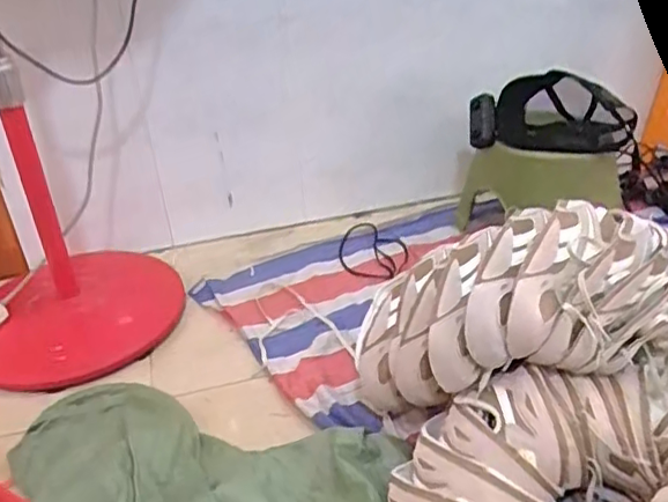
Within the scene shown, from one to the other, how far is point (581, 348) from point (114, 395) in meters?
0.74

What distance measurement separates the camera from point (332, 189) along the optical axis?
155.3cm

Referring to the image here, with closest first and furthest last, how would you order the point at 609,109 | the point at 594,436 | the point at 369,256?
the point at 594,436, the point at 609,109, the point at 369,256

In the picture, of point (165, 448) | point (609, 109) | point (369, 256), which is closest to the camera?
point (165, 448)

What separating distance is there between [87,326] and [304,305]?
0.52m

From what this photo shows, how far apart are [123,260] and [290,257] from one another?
41.1cm

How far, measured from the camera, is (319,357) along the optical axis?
113.4 cm

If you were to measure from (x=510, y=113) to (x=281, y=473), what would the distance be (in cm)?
79.2

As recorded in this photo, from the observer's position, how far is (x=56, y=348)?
1.38m

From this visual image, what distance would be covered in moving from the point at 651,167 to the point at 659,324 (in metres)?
0.78

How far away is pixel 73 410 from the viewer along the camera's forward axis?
1.07 metres

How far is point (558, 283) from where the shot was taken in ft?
2.43

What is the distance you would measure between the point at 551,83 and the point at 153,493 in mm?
975

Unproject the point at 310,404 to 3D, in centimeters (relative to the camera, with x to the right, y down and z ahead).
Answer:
(-3.7, 23.8, 101.3)

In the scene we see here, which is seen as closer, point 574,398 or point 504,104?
point 574,398

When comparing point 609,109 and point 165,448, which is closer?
point 165,448

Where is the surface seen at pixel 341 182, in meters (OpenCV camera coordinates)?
(0.018, -0.162, 1.542)

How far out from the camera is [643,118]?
1.58 m

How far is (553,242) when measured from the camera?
0.75m

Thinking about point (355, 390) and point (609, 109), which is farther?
point (609, 109)

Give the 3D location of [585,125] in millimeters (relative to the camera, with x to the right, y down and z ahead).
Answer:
(469, -234, 1220)

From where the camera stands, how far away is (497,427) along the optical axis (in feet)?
2.45

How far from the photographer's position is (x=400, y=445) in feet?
2.78
